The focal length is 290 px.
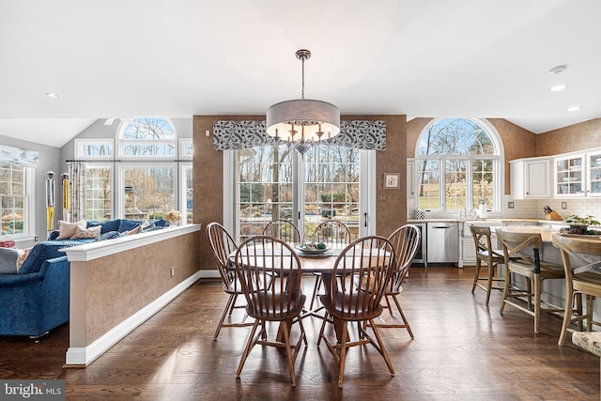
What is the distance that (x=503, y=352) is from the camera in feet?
7.57

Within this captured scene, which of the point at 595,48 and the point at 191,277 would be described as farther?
the point at 191,277

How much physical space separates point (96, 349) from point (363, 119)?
4.27 meters

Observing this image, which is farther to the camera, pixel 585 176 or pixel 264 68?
pixel 585 176

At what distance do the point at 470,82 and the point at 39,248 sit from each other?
4695 mm

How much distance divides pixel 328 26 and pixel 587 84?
342 centimetres

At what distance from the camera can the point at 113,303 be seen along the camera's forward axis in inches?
96.4

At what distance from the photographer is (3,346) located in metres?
2.40

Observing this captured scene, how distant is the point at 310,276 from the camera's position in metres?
4.65

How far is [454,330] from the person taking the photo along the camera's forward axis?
2.71m

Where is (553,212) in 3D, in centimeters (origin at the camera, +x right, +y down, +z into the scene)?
(483, 23, 548)

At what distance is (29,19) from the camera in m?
2.24

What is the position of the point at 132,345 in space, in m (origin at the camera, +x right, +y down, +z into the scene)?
(-1.41, 1.22, 2.42)

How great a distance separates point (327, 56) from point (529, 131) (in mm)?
5556

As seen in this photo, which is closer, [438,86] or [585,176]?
[438,86]

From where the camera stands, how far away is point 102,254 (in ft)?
7.57

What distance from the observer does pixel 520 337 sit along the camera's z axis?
2557 mm

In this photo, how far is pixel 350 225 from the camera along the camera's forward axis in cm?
470

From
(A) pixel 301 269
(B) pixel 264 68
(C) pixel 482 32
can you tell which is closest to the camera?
(A) pixel 301 269

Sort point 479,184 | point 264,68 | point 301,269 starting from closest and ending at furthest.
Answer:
point 301,269 < point 264,68 < point 479,184

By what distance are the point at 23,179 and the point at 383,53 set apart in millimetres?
7623

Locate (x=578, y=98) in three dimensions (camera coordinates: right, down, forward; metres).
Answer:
(3.78, -1.39, 3.90)

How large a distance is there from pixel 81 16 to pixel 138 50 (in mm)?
515
